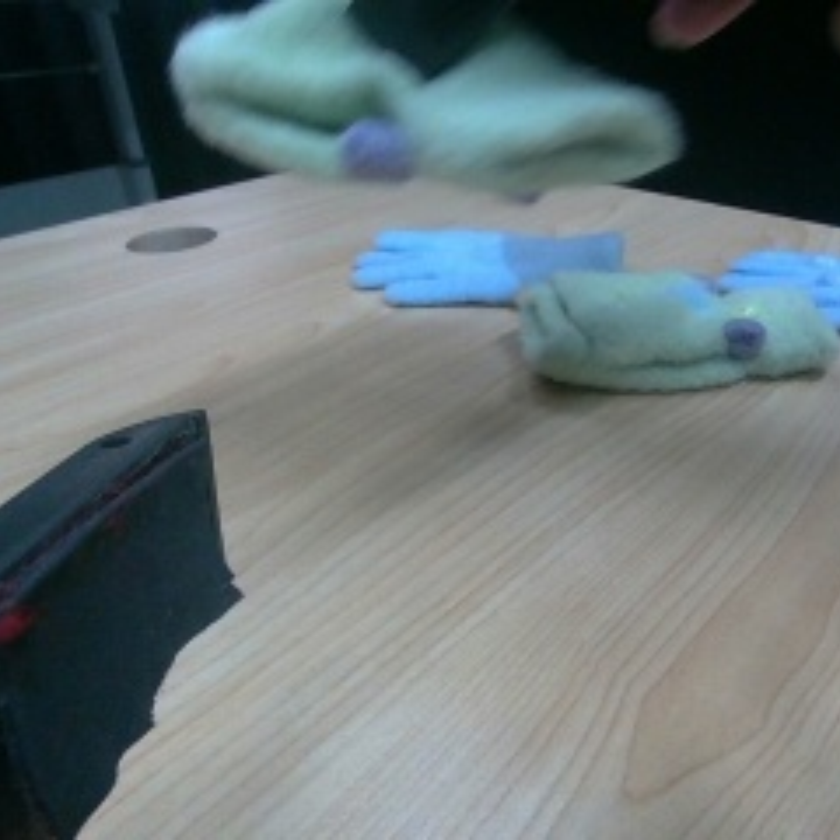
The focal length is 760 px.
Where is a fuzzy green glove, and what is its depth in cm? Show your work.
Pixel: (621, 330)
Edges: (523, 332), (834, 332)
Span in the image = 834 − 523 = 311 px
Real span ≈ 11.5 cm
Distance = focal length × real span ÷ span in the image = 760 × 11.5 ÷ 311 = 28.1 cm
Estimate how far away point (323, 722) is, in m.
0.155
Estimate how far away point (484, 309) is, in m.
0.339
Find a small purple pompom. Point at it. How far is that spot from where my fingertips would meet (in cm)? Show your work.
Where the fingertips would meet: pixel (575, 471), depth ≈ 11.4 cm
Small purple pompom: pixel (372, 141), depth ≈ 15.9 cm
Ahead = object depth − fingertip depth = 15.9 − 11.4 = 4.5 cm
Right of the fingertips ≈ -3.9 cm
Down from the fingertips ≈ -6.6 cm
Distance = √(ahead² + right² + down²) = √(4.5² + (-3.9)² + (-6.6)²) = 8.9 cm
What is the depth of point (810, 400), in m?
0.266
